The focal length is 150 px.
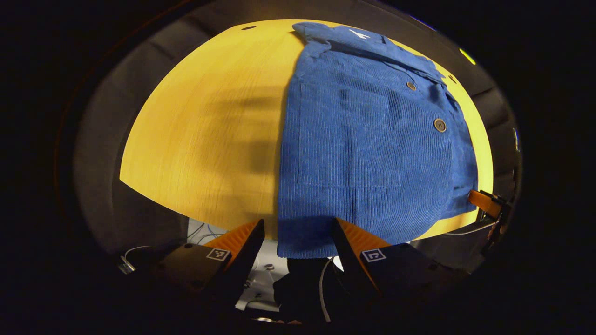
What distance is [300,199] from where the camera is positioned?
14.3 centimetres

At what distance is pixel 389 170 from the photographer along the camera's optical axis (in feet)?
0.468

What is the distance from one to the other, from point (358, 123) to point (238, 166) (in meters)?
0.148

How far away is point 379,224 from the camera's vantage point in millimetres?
133

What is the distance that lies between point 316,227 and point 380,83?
0.779ft

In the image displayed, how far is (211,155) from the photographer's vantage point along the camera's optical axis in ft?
0.534

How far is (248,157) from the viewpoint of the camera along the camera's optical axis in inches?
6.28

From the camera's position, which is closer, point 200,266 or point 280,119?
point 200,266

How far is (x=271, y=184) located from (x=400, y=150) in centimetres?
15.6

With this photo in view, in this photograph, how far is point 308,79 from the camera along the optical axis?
0.163m

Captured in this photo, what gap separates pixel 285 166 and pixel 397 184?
12.7 cm

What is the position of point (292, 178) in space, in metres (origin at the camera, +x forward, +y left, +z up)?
(0.147, 0.005, -0.008)

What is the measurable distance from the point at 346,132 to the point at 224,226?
184 mm

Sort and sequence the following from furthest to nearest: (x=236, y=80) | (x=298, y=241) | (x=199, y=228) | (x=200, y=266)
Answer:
(x=199, y=228) > (x=236, y=80) > (x=298, y=241) > (x=200, y=266)

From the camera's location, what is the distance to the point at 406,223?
13.0cm

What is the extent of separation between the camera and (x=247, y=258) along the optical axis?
0.290 ft

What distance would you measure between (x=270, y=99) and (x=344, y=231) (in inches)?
7.49

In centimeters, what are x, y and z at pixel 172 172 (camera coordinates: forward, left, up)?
(16.2, 18.2, -0.2)

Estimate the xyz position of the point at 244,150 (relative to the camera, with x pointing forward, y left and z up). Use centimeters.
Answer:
(16.1, 6.0, 2.7)

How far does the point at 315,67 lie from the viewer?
17.0 centimetres

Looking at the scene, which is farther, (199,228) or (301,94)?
(199,228)

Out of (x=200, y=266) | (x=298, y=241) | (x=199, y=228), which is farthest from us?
(x=199, y=228)

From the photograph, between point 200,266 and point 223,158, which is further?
point 223,158
